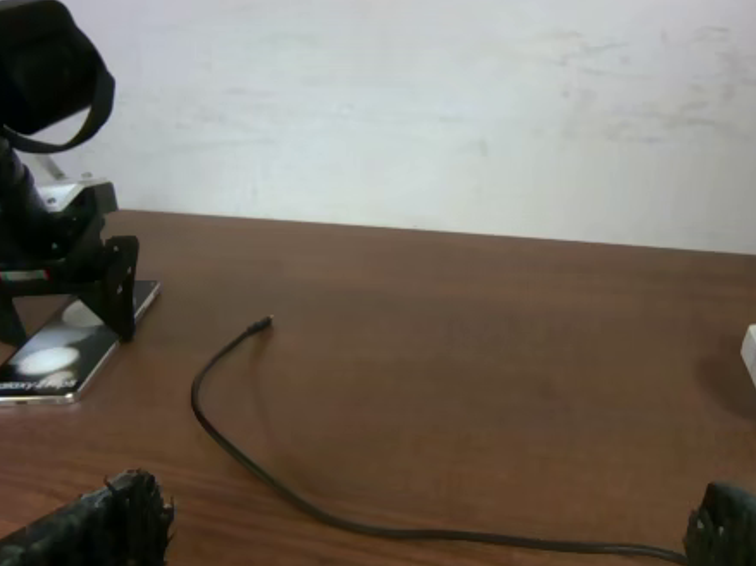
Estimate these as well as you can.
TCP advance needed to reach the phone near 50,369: 274 millimetres.
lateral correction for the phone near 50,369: Left.
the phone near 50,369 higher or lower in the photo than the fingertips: Higher.
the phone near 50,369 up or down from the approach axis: Down.
